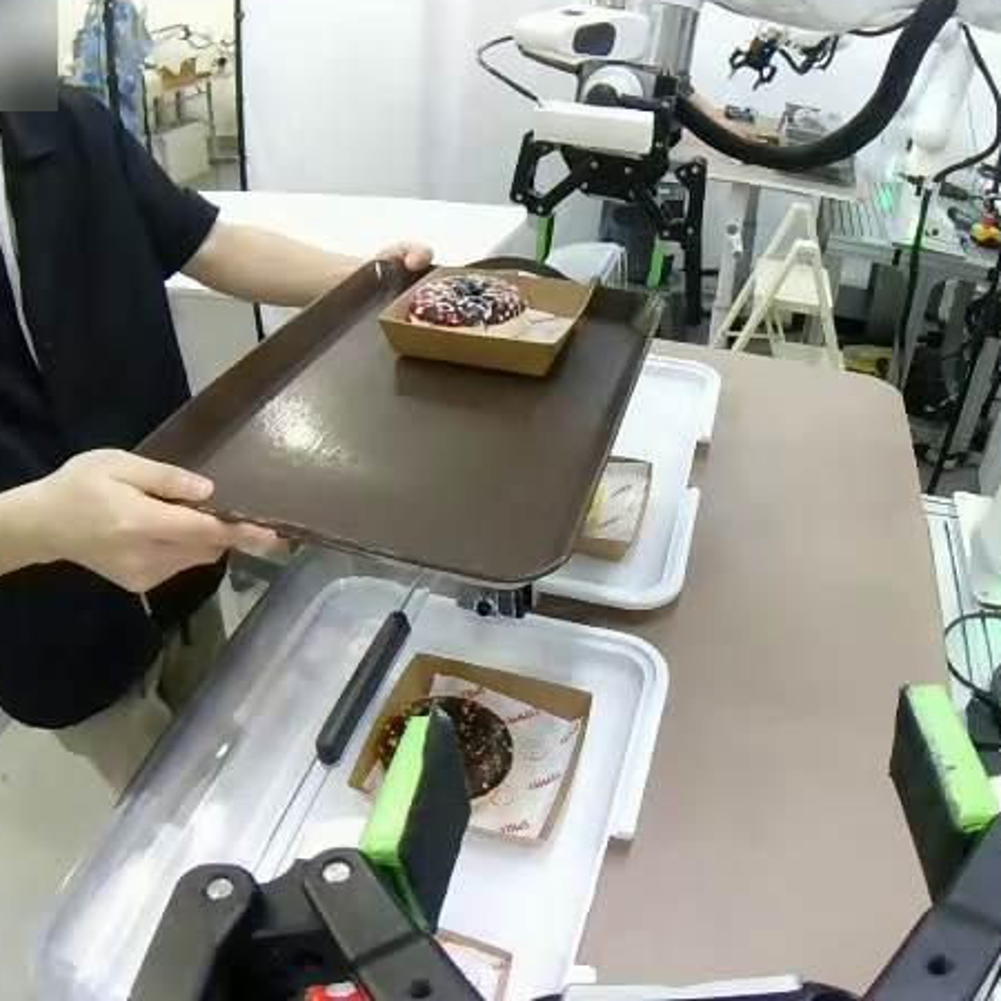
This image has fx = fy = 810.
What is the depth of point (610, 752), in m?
0.569
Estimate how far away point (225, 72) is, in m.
2.987
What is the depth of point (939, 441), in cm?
270.6
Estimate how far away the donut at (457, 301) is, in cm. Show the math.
Physical span: about 9.1 cm
Edge pixels: (413, 295), (526, 308)
Span in the image = sqrt((526 - 413)^2 + (308 - 295)^2) = 114 px
Distance from the camera = focal length * physical span / span in the image = 810 * 9.1 / 114 = 64.7 cm
